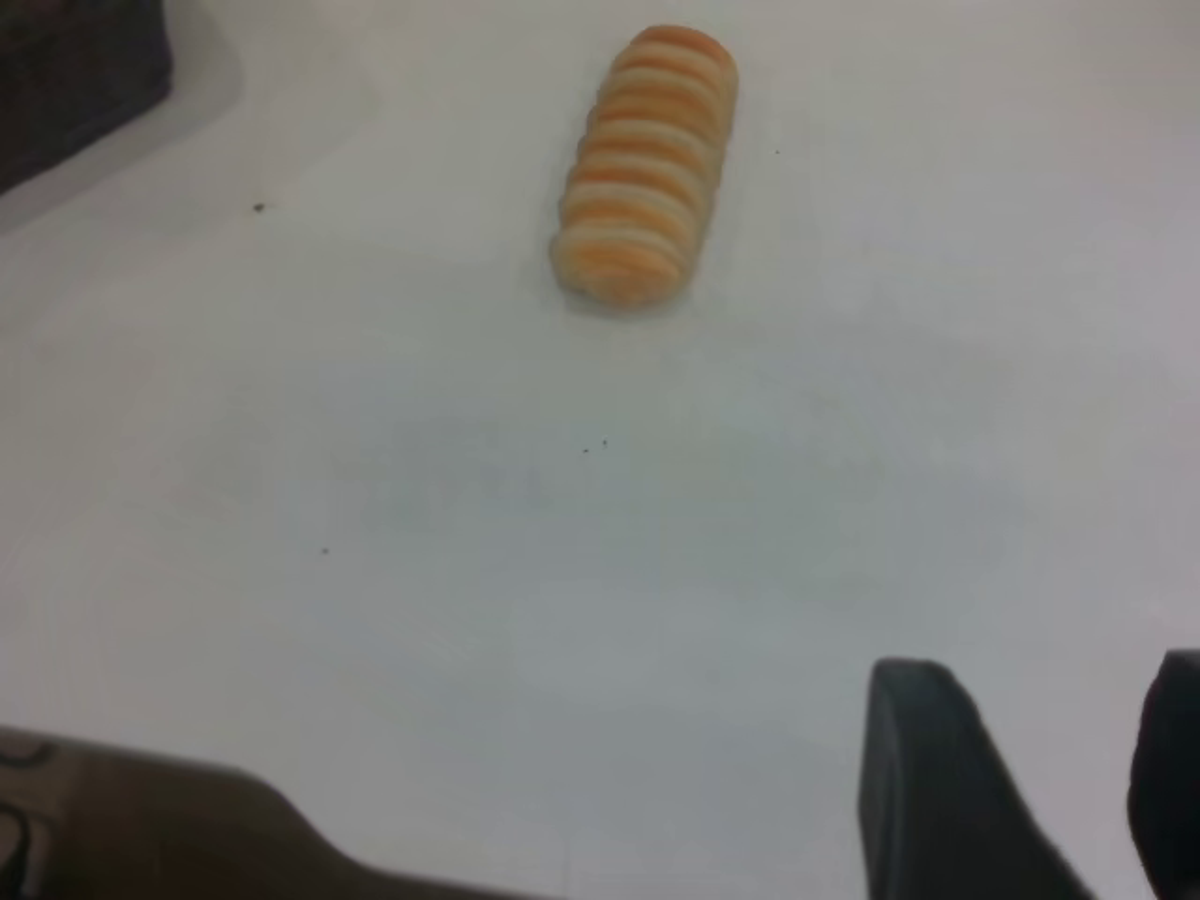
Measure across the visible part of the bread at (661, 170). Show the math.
Actual span ≈ 6.4 cm
Edge pixels: (577, 147), (718, 187)
Span in the image = sqrt((718 - 577)^2 + (187 - 147)^2) = 147 px
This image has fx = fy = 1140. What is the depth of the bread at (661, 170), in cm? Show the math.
Depth = focal length * actual span / span in the image = 1140 * 6.4 / 147 = 49.6 cm
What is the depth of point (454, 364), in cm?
48.7
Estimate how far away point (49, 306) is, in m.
0.50
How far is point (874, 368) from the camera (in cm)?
49.0
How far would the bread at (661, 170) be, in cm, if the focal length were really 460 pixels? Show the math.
Depth = focal length * actual span / span in the image = 460 * 6.4 / 147 = 20.0 cm
